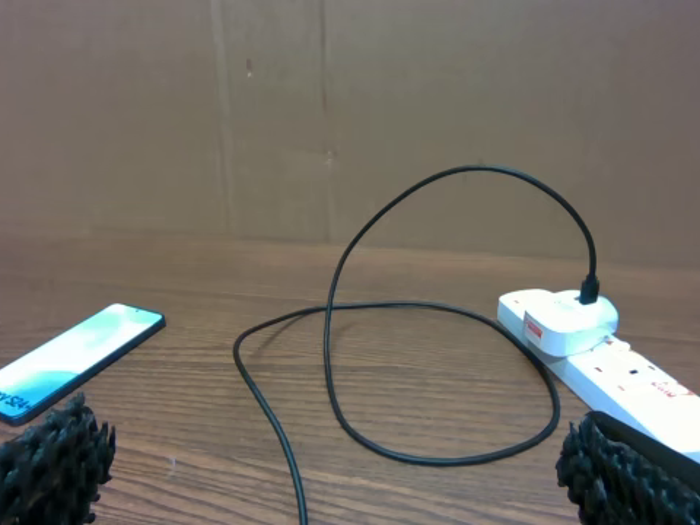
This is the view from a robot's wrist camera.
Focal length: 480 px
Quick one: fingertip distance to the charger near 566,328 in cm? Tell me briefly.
Approximately 32.1 centimetres.
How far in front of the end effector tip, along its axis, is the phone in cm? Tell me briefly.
Roughly 23.5 centimetres.
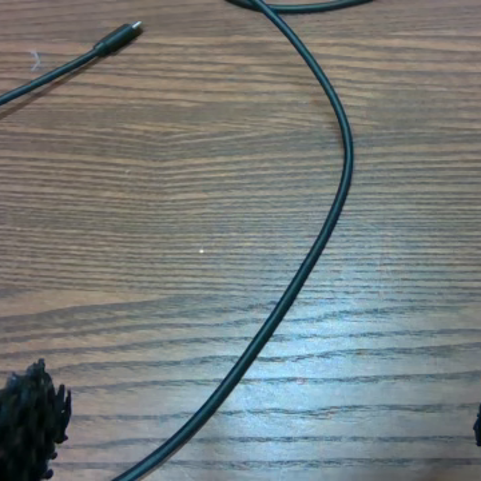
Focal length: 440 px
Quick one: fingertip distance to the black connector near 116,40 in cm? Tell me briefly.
Approximately 24.8 centimetres.
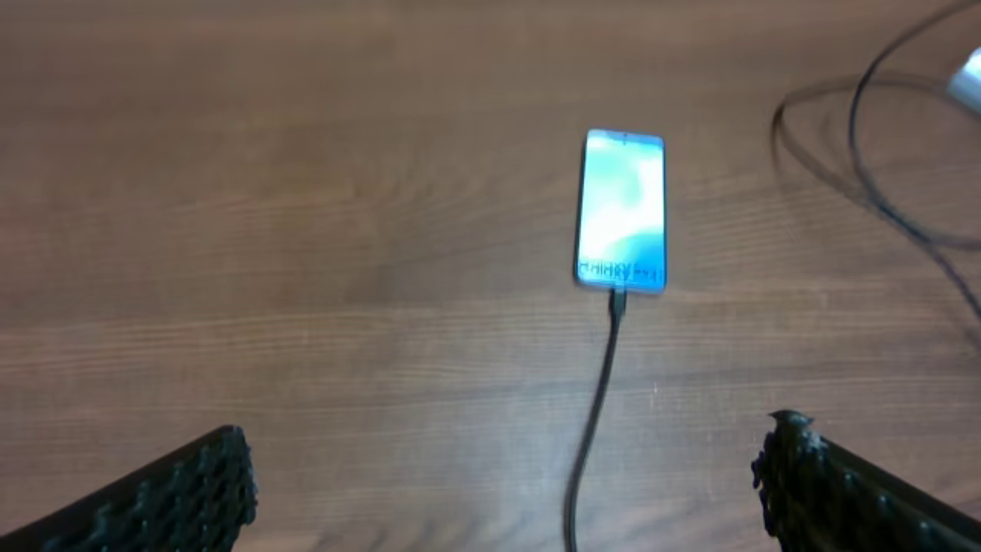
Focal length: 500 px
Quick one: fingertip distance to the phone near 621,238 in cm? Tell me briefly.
Approximately 35.5 centimetres.
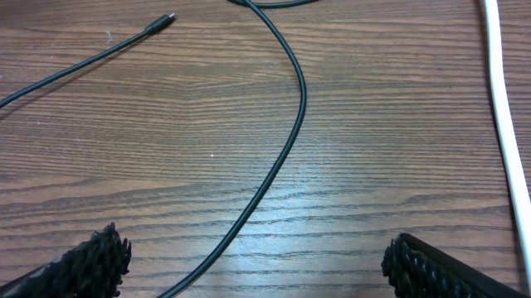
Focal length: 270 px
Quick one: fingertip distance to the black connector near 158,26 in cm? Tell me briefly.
Approximately 24.7 centimetres.
